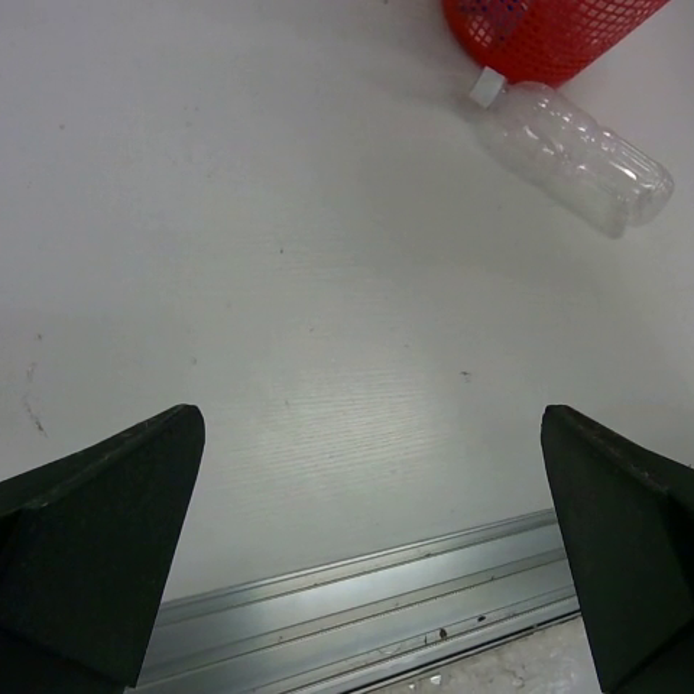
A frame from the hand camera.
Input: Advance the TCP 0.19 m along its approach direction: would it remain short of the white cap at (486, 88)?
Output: yes
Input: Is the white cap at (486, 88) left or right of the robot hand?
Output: right
